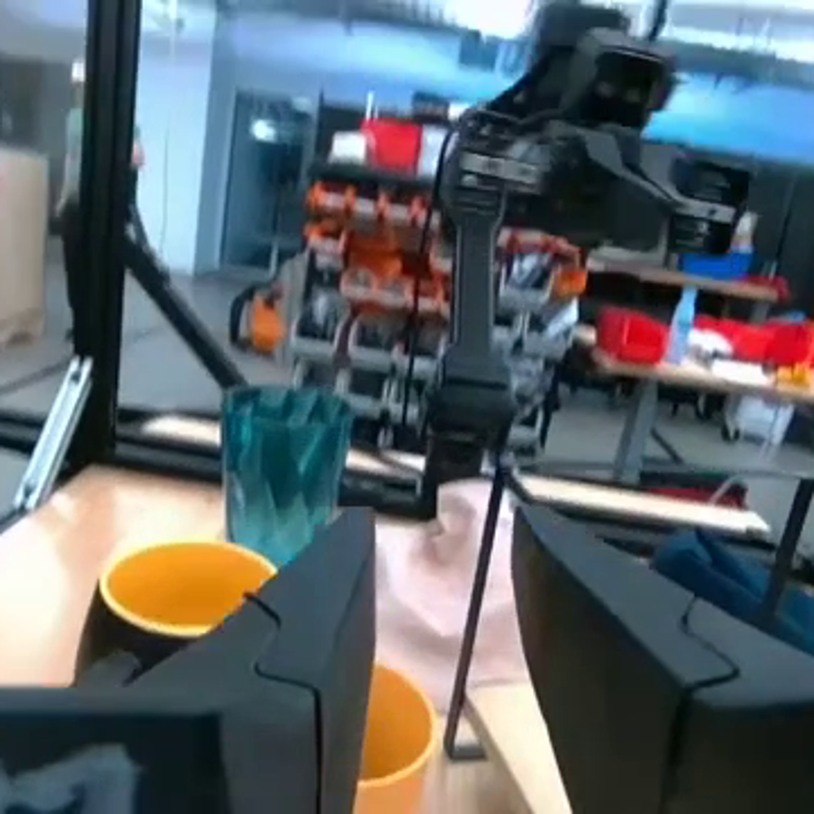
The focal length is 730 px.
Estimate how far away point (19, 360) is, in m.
3.744
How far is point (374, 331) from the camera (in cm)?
231.3
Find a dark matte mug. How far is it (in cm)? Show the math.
Position in the image: (175, 586)
Edges: (78, 650), (238, 547)
Span in the image = sqrt((238 - 78)^2 + (650 - 547)^2) = 190 px
Actual span ≈ 9.0 cm
Distance from the camera = focal length * actual span / span in the image = 730 * 9.0 / 190 = 34.6 cm
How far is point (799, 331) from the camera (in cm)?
237.3
